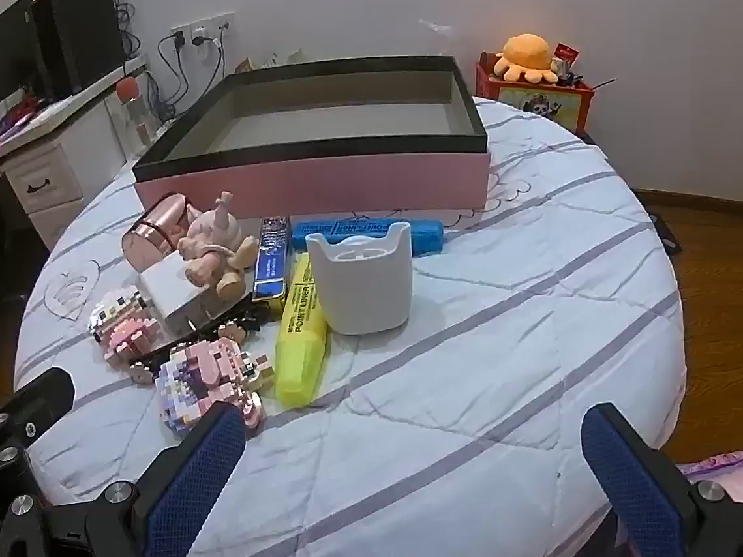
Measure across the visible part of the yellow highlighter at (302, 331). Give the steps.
True size ≈ 2.7 cm
Opposite edges: (279, 327), (328, 336)
Size in the image = √((328 − 279)² + (336 − 327)²) = 50 px
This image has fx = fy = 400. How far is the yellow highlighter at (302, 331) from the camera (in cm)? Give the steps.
Distance from the camera = focal length × true size / size in the image = 400 × 2.7 / 50 = 21.6 cm
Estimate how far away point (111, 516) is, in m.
0.053
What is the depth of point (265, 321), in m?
0.228
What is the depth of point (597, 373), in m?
0.197
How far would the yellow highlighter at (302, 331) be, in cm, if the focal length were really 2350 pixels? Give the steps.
Distance from the camera = focal length × true size / size in the image = 2350 × 2.7 / 50 = 126.9 cm
